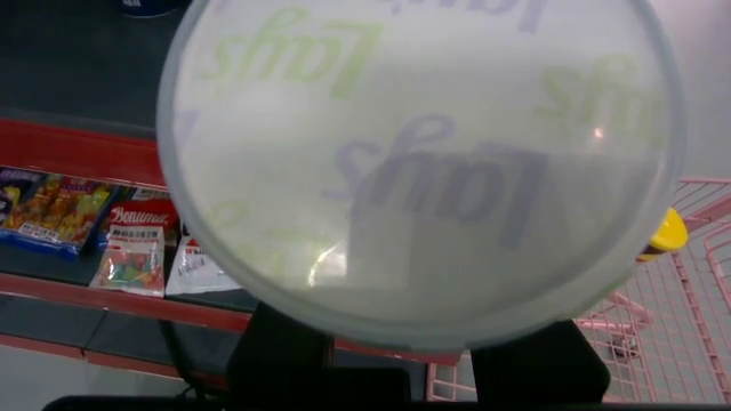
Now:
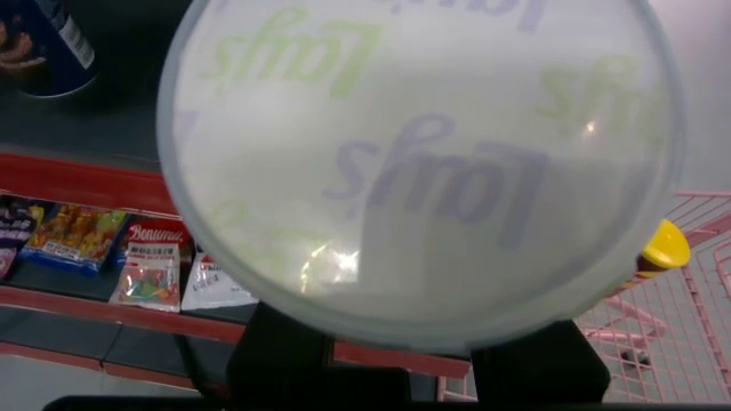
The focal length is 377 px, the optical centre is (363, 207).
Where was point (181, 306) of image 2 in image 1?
[165, 291]
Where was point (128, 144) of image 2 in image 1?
[104, 109]
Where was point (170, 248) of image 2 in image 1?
[154, 231]
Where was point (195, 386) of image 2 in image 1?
[181, 374]
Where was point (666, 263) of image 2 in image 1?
[665, 246]
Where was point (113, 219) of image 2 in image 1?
[94, 201]
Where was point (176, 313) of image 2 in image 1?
[160, 298]
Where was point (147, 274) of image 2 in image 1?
[130, 258]
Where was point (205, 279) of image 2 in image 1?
[190, 263]
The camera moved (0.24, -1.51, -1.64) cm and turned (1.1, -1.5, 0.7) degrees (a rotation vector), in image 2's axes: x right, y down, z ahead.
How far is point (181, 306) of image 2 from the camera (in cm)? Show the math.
In image 1: (165, 291)
Lens distortion: small
With the camera's turn undone = (165, 291) rotated by (-1.1, 1.5, -0.7) degrees = (178, 300)
Shift in y = 300 - 306 = -6 px, too small to triangulate
Depth ~ 66.6 cm
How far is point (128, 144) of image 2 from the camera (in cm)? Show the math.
In image 1: (104, 109)
Lens distortion: small
With the camera's turn undone = (104, 109) rotated by (-1.1, 1.5, -0.7) degrees = (118, 121)
Shift in y = 121 - 144 = -23 px
Pixels from centre = 121 - 207 = -86 px
Depth = (focal length * move down - pixels from centre * move ahead) / shift = (377 * (-1.51) - (-86) * (-1.64)) / (-23) = (-569.27 - 141.04) / (-23) = -710.31 / (-23) = 30.9 cm
